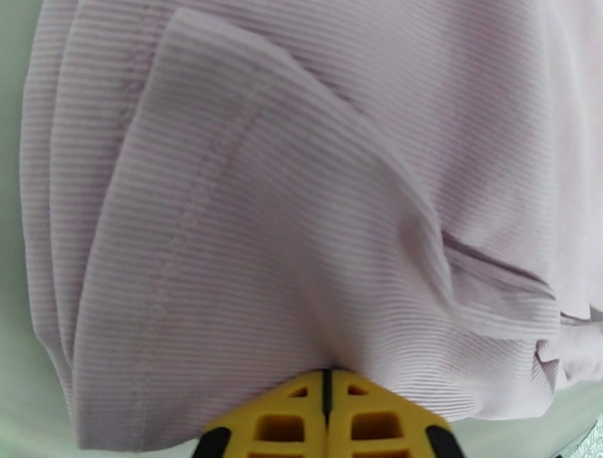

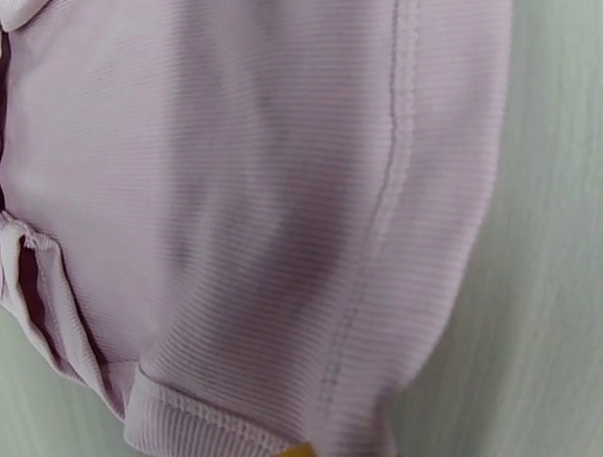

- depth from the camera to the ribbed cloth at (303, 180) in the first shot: 6.7 cm
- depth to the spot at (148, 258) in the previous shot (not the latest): 6.4 cm
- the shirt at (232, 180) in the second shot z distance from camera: 10.9 cm
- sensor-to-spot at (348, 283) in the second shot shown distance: 9.1 cm
